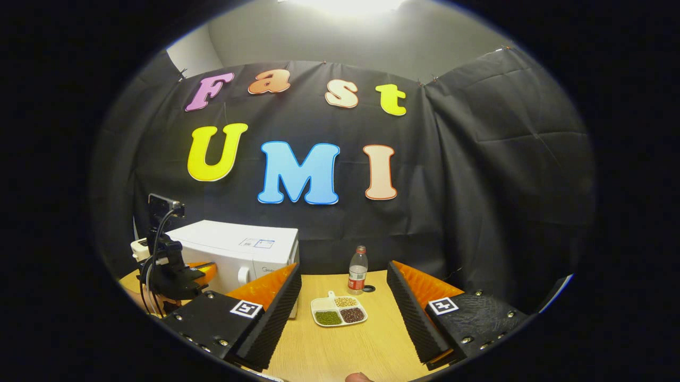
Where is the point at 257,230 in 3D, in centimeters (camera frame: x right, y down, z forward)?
(-29.4, 14.2, 53.3)

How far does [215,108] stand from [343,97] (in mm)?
698

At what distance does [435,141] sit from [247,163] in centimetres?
96.8

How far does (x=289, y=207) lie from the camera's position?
0.67 metres

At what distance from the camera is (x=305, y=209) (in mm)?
684

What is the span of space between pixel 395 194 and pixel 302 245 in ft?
1.63

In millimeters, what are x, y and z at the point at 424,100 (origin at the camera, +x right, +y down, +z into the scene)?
(538, -705, 861)

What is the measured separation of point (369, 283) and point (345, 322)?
0.27 m

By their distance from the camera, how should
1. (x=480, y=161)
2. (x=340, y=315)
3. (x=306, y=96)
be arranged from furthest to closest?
(x=306, y=96), (x=480, y=161), (x=340, y=315)

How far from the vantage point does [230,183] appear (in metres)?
0.61

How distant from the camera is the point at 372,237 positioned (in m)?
0.73

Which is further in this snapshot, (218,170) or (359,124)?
(359,124)

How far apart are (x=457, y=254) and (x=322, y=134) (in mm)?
921

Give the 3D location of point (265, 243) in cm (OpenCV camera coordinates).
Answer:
(-20.4, 14.7, 40.7)

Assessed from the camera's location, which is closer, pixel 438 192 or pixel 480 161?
pixel 480 161

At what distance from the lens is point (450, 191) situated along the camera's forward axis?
733 millimetres

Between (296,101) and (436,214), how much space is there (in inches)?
37.69

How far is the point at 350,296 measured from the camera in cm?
45.6

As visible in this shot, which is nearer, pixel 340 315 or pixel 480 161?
pixel 340 315

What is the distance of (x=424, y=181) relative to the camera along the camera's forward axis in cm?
79.8

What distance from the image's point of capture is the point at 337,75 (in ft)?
2.55

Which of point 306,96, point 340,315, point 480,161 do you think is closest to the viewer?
point 340,315

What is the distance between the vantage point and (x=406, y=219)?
0.78 meters
